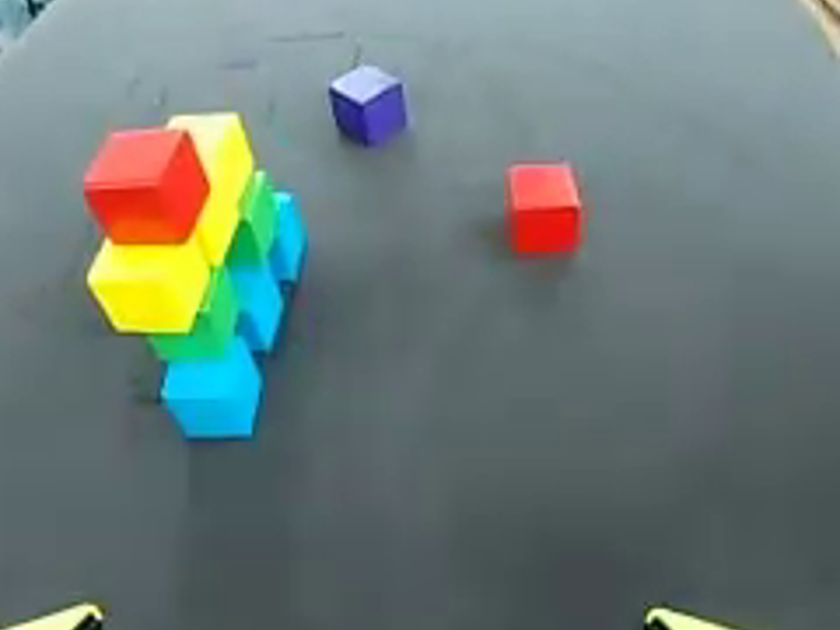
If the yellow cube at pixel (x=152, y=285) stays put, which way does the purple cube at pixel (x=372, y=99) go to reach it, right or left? left
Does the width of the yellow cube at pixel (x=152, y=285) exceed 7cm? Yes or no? no
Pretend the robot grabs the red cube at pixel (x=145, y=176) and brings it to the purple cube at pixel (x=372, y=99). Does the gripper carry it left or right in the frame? right
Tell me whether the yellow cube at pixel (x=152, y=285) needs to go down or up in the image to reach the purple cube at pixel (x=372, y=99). up
